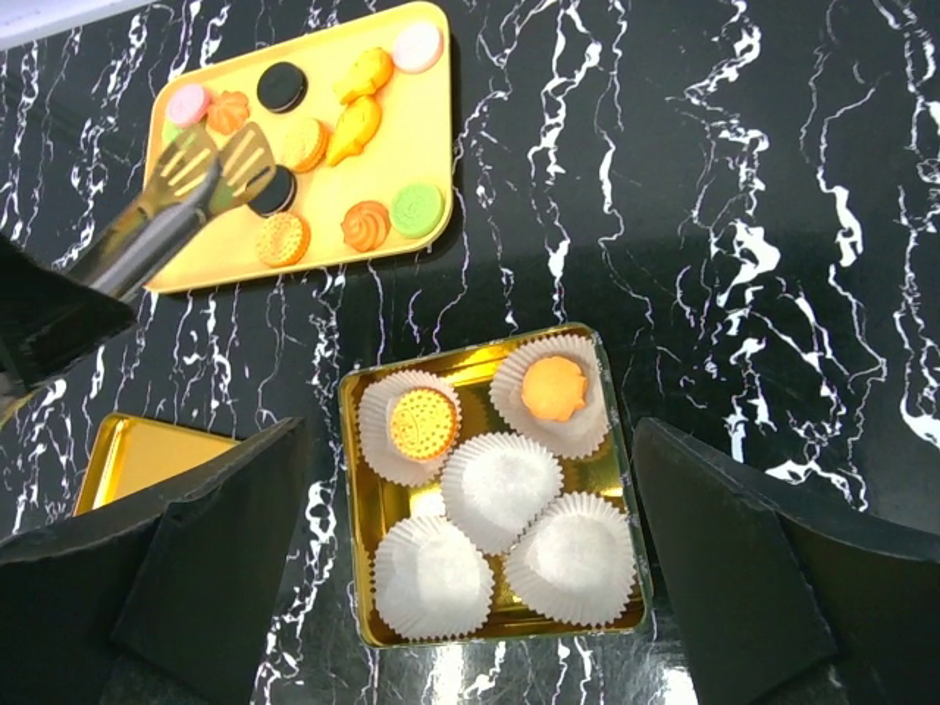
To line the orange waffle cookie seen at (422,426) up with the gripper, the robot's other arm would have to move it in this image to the right.
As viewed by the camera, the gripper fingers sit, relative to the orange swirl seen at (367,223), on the right.
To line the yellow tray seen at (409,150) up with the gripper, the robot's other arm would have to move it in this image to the right.
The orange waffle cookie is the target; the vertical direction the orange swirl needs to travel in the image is down.
